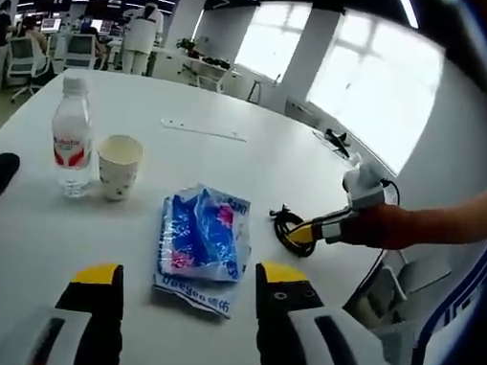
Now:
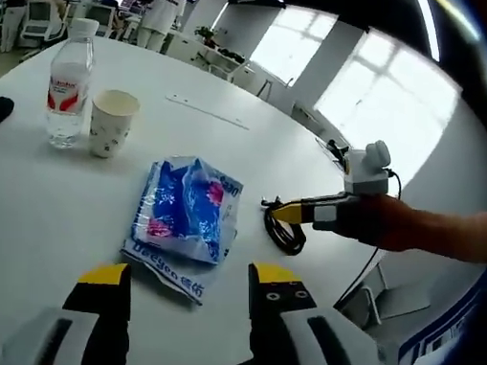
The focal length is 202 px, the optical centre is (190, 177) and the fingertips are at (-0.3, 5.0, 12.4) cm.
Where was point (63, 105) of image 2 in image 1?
[71, 161]
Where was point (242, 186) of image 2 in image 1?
[249, 203]
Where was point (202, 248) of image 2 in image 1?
[222, 270]
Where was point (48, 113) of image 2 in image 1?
[57, 167]
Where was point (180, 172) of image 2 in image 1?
[191, 203]
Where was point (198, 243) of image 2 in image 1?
[219, 267]
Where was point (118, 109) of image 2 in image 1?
[123, 157]
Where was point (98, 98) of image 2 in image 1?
[101, 147]
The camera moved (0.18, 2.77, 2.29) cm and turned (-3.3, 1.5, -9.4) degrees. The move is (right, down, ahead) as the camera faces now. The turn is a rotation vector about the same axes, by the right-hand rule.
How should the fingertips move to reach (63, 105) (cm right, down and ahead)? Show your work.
Same point in image 1: (71, 161)
Lens distortion: too large to triangulate
Estimated depth ≈ 19.6 cm
Right of the camera ≈ -15.2 cm
Down from the camera ≈ -8.6 cm
From the fingertips = (right, down, depth) − fingertips = (-15.2, -8.6, 19.6) − (-0.3, 5.0, 12.4) = (-14.9, -13.6, 7.2) cm
Between the fingers? no
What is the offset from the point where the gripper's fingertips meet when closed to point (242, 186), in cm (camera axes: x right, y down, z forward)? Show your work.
Same point in image 1: (249, 203)
Lens distortion: too large to triangulate
Estimated depth ≈ 32.9 cm
Right of the camera ≈ 8.7 cm
Down from the camera ≈ 1.4 cm
From the fingertips = (right, down, depth) − fingertips = (8.7, 1.4, 32.9) − (-0.3, 5.0, 12.4) = (9.0, -3.6, 20.5) cm
Between the fingers? no
